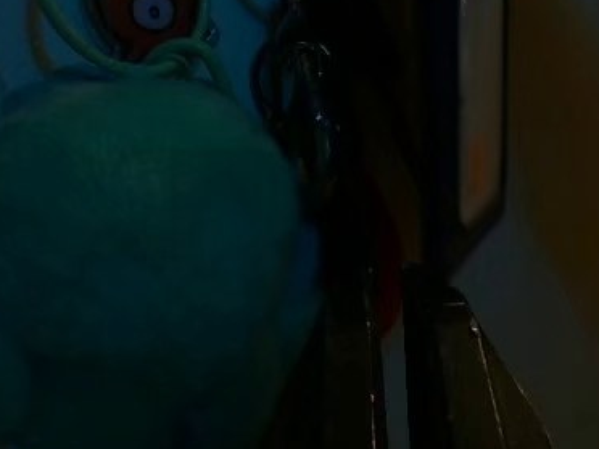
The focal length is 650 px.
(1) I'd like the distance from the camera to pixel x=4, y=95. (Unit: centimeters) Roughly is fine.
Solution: 14
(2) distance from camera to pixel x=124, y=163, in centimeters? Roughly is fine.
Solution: 12
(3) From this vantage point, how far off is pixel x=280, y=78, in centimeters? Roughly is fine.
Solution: 17
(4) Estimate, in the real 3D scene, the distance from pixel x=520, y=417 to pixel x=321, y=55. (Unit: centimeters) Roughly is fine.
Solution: 12
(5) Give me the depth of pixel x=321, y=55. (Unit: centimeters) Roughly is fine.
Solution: 17
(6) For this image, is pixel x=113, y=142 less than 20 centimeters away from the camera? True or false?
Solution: true
